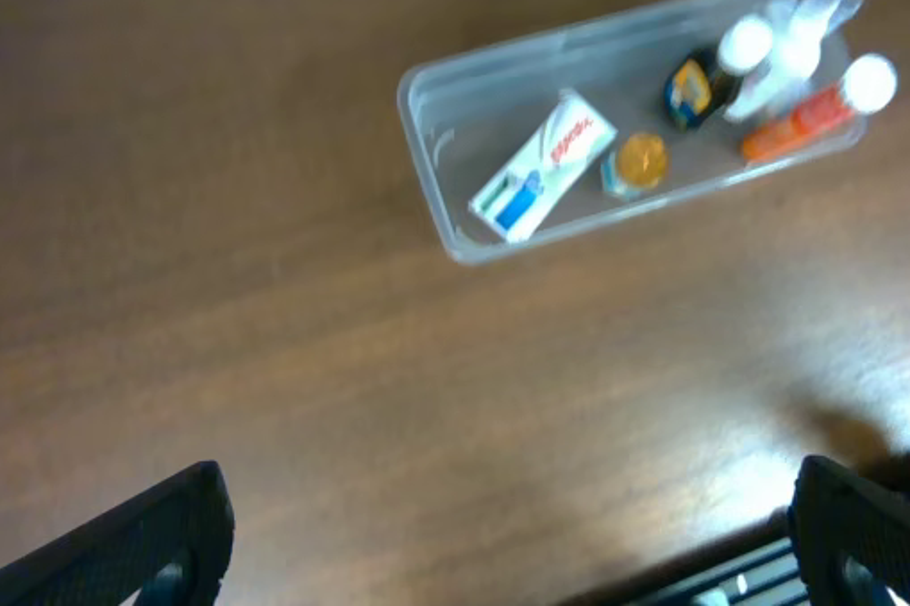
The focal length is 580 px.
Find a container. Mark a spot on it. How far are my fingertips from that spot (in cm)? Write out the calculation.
Where the fingertips would meet: pixel (510, 491), depth ≈ 9.5 cm
Container: pixel (476, 97), depth ≈ 43.2 cm
Ahead = object depth - fingertip depth = 43.2 - 9.5 = 33.7 cm
Right of the fingertips ≈ -2.9 cm
Down from the fingertips ≈ -17.4 cm
Total distance = √(ahead² + right² + down²) = √(33.7² + (-2.9)² + (-17.4)²) = 38.0 cm
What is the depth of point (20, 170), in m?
0.429
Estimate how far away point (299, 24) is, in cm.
46.6
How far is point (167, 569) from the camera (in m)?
0.079
